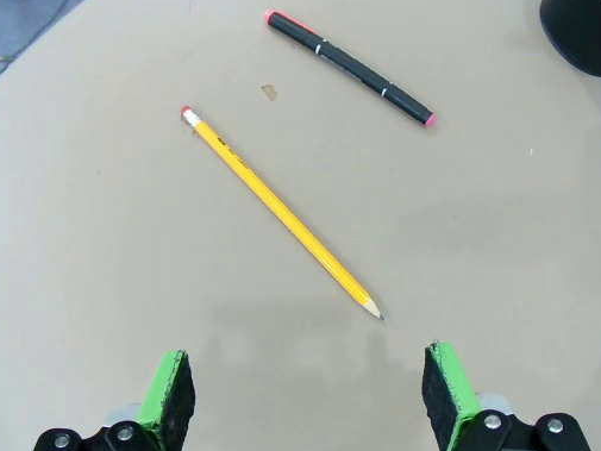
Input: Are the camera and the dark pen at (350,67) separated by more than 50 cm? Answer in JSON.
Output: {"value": false}
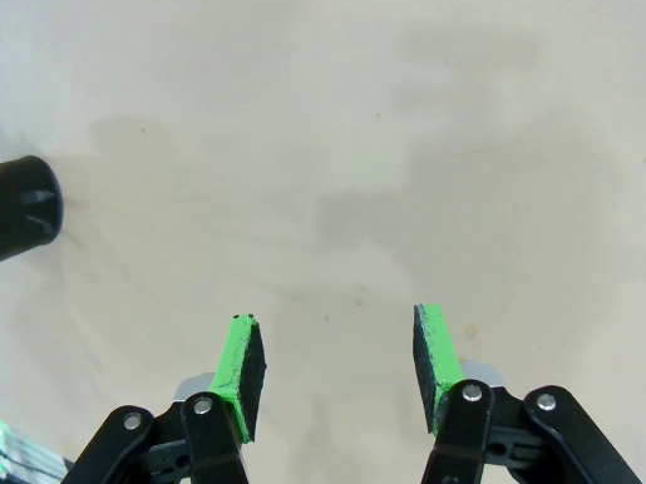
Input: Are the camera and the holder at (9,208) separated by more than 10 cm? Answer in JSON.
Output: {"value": true}
